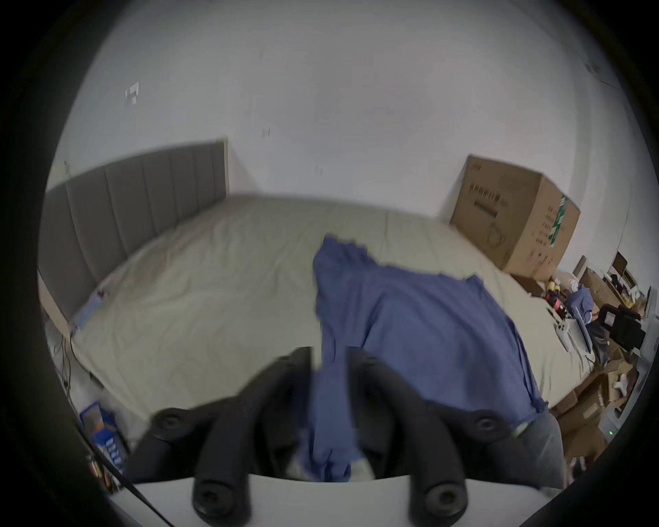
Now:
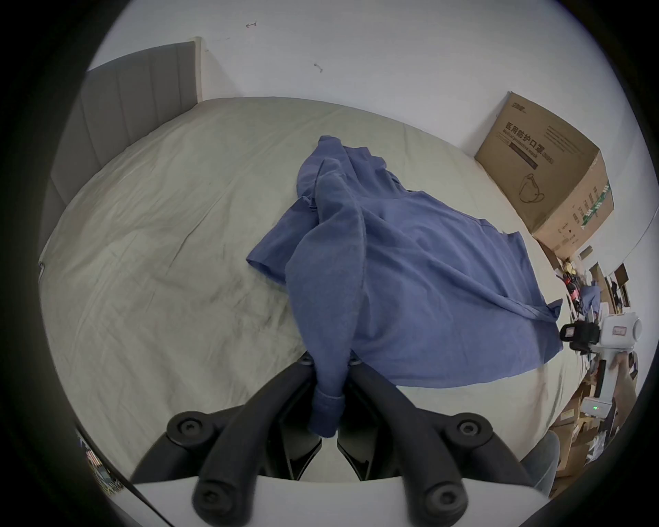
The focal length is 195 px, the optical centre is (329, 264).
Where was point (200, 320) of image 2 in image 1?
[269, 333]
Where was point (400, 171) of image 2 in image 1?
[378, 253]
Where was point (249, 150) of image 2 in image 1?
[280, 245]
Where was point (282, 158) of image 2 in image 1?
[303, 252]
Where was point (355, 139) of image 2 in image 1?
[348, 232]
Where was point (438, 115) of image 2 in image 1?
[413, 195]
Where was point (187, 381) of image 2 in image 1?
[261, 360]
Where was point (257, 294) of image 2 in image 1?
[299, 321]
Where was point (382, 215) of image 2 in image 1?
[362, 282]
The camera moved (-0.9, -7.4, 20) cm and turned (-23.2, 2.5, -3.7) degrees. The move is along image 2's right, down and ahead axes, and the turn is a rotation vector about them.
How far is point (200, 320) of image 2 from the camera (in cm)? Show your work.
In image 1: (269, 333)
Lens distortion: too large to triangulate
Depth by eye ≈ 15.2 cm
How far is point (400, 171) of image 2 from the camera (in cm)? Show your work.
In image 1: (378, 253)
Lens distortion: too large to triangulate
Depth by eye ≈ 37.8 cm
